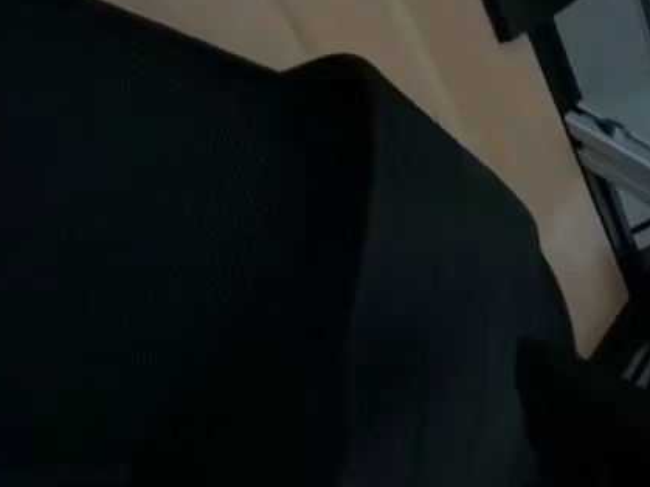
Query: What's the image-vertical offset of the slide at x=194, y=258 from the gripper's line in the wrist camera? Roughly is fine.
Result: 2 centimetres up.
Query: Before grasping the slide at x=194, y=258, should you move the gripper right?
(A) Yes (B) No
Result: (B)
